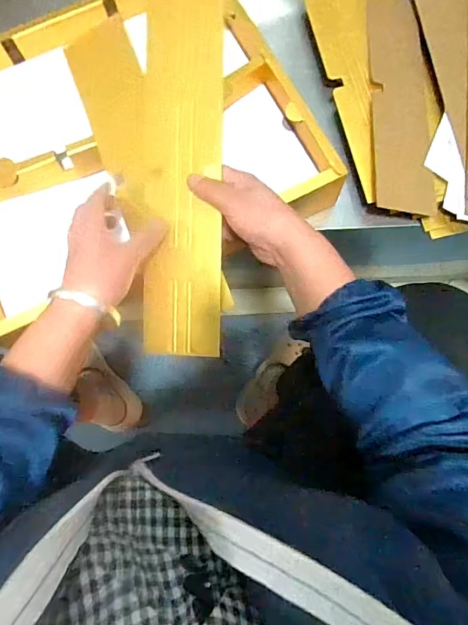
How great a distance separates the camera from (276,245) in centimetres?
40.5

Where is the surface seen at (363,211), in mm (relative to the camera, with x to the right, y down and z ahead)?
(179, -140, 582)

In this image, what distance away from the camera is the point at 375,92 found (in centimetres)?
59.3

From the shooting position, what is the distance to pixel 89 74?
1.612 ft

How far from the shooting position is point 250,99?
57.6 cm

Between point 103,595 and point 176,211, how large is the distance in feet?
1.152

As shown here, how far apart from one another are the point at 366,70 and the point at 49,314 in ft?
1.803

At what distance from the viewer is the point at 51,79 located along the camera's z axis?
63.0 centimetres

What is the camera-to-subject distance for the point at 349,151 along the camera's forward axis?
587mm

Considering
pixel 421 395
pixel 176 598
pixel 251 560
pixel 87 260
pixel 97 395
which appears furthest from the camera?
pixel 97 395

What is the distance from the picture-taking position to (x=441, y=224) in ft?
1.841

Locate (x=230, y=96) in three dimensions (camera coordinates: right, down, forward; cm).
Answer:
(-0.5, -29.3, 57.6)

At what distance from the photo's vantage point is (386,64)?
61.5 centimetres

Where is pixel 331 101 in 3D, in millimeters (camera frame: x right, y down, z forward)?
(142, -306, 612)

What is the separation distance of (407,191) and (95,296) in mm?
426

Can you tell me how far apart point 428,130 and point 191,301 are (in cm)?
41.7

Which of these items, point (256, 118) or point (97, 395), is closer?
point (256, 118)

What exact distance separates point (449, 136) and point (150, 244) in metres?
0.436

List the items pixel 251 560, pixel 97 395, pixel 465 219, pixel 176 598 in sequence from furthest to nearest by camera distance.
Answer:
pixel 97 395 > pixel 465 219 > pixel 176 598 > pixel 251 560

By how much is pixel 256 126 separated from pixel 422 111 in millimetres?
238

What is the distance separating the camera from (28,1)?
0.820 m

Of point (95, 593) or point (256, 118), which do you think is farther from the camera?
point (256, 118)
